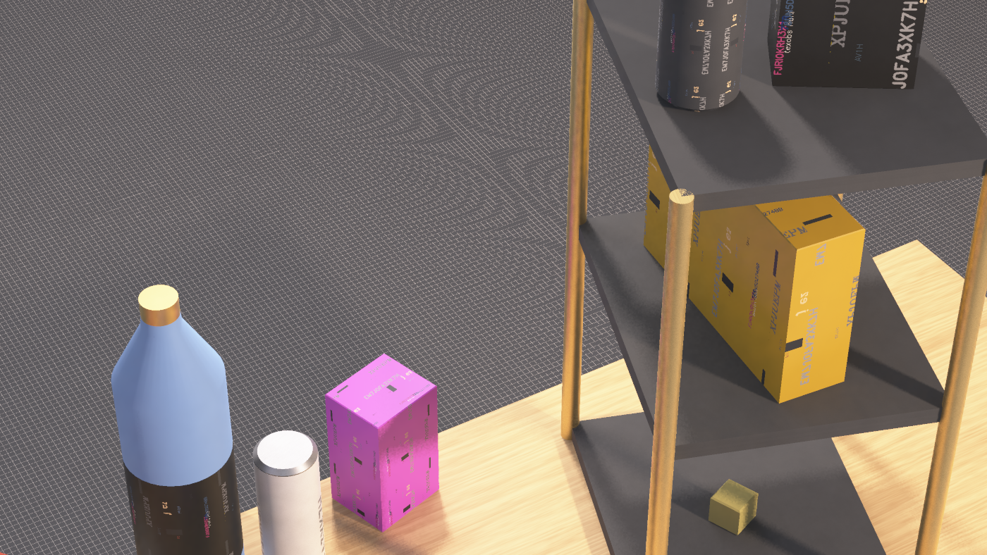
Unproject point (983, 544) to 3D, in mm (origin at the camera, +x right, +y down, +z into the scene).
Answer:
(421, 229, 1845)

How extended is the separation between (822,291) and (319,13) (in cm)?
268.7

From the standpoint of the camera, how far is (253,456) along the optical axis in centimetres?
174.0

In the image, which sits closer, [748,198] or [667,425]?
[748,198]

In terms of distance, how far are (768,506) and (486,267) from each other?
1708 millimetres

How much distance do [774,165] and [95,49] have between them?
2764 mm

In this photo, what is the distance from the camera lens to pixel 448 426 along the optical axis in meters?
3.239

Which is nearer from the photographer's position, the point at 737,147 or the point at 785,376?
the point at 737,147

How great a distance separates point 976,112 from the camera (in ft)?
12.728

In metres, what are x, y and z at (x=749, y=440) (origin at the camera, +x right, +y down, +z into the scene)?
(0.190, 0.121, 1.595)

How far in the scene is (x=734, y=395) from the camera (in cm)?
162.5

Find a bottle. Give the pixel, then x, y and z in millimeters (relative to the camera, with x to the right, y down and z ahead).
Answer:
(176, 435), at (-243, 121, 1646)

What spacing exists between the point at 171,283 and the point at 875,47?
84.65 inches

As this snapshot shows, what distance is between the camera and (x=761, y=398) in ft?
5.322

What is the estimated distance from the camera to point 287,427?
323.6 centimetres

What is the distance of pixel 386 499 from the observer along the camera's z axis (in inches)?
72.24

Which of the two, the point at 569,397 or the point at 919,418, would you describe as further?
the point at 569,397

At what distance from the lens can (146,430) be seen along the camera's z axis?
5.395 ft
